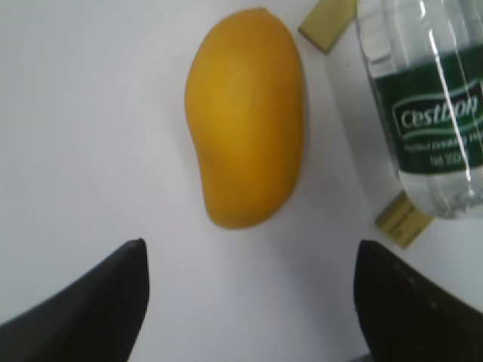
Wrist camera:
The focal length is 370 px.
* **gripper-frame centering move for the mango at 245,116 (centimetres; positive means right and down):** -0.1, -3.2
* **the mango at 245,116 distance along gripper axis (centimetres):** 7.3
